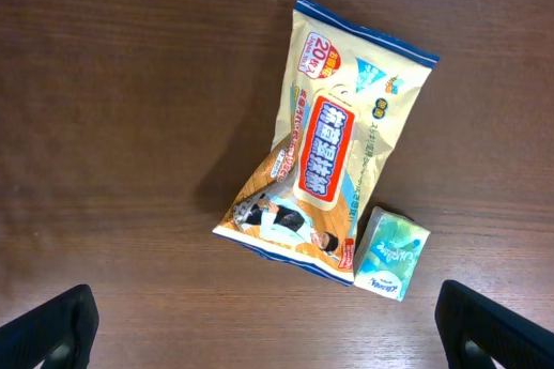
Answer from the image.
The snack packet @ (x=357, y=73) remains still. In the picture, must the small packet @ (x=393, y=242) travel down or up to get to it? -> Up
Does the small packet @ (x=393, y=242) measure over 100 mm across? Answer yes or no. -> No
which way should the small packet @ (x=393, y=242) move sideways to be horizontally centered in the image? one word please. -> Left
